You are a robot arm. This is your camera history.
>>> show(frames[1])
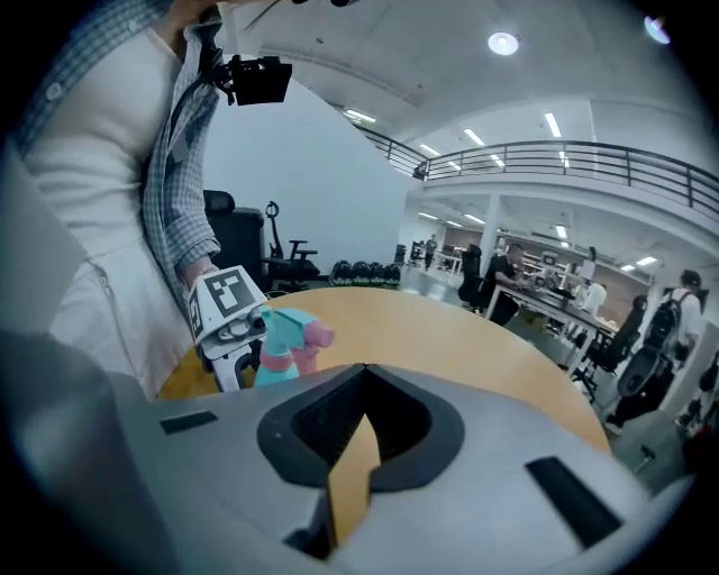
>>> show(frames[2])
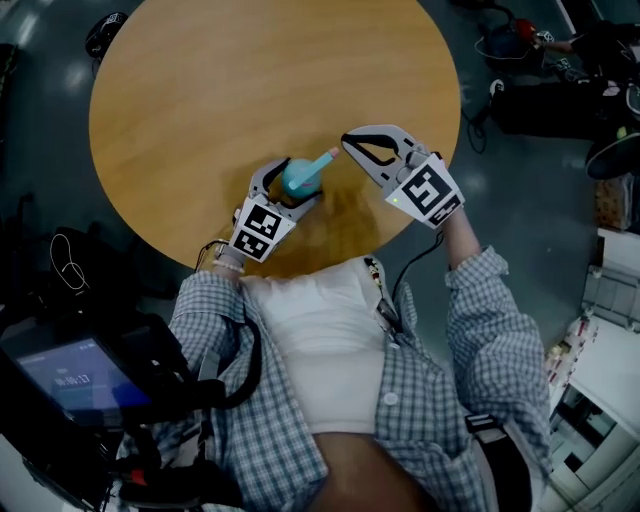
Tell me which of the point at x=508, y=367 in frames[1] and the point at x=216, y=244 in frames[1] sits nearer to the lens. The point at x=216, y=244 in frames[1].
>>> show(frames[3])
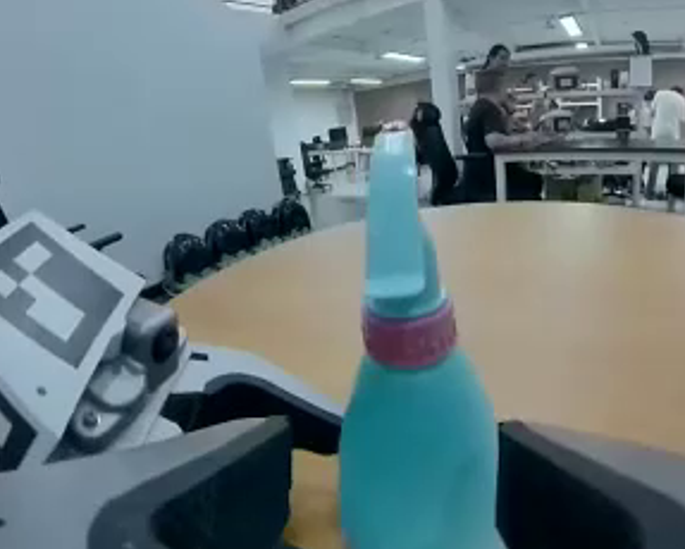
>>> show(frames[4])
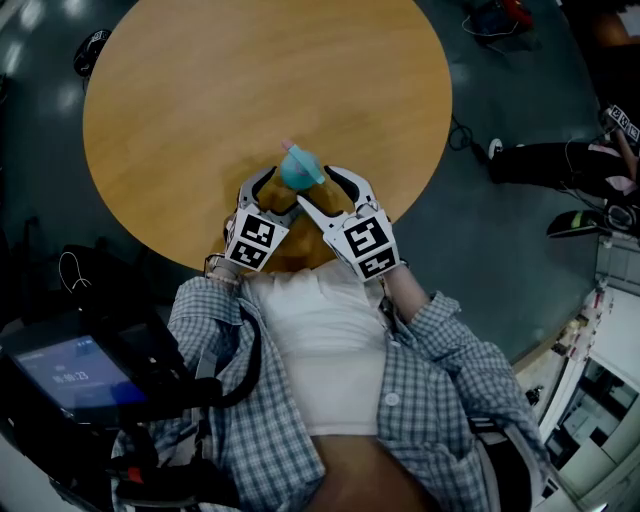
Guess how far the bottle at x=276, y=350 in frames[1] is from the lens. ~14cm.
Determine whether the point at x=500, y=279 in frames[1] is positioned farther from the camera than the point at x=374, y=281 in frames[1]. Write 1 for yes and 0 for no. 0
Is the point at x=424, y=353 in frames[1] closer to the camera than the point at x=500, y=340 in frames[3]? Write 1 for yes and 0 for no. 0
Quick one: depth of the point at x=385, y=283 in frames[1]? ~352cm.
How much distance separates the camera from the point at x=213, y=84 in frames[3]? ~302cm.
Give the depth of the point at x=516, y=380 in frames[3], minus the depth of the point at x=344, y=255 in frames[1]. -286cm.
